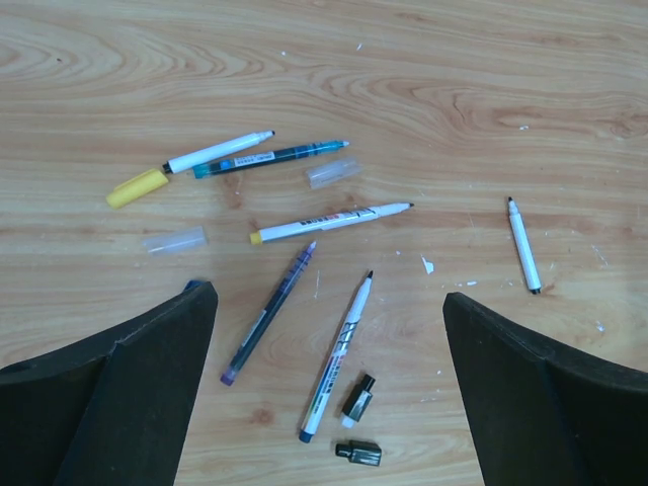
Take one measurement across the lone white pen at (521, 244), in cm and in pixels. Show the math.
Physical size ≈ 8.4 cm
Edge pixels: (509, 199), (536, 293)
Size in pixels = sqrt((536 - 509)^2 + (293 - 199)^2) = 98 px
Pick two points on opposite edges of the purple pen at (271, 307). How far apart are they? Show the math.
Physical size ≈ 11.9 cm
Edge pixels: (224, 383), (313, 242)
Size in pixels = sqrt((313 - 224)^2 + (383 - 242)^2) = 167 px
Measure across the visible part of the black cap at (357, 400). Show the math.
Physical size ≈ 4.0 cm
Edge pixels: (344, 425), (371, 376)
Size in pixels = sqrt((371 - 344)^2 + (425 - 376)^2) = 56 px
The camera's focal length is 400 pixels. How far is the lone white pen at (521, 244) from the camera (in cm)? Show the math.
Distance from the camera = focal length * physical size / size in pixels = 400 * 8.4 / 98 = 34.3 cm
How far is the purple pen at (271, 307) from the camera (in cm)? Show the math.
Distance from the camera = focal length * physical size / size in pixels = 400 * 11.9 / 167 = 28.5 cm
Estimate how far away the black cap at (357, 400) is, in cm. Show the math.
Distance from the camera = focal length * physical size / size in pixels = 400 * 4.0 / 56 = 28.6 cm
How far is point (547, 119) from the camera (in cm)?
36.4
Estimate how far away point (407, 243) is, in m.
0.323
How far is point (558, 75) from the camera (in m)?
0.371
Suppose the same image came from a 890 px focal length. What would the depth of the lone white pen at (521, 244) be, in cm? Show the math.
Distance from the camera = focal length * physical size / size in pixels = 890 * 8.4 / 98 = 76.3 cm
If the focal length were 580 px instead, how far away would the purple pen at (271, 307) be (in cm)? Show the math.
Distance from the camera = focal length * physical size / size in pixels = 580 * 11.9 / 167 = 41.3 cm
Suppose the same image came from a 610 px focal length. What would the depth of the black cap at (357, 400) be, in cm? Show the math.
Distance from the camera = focal length * physical size / size in pixels = 610 * 4.0 / 56 = 43.6 cm
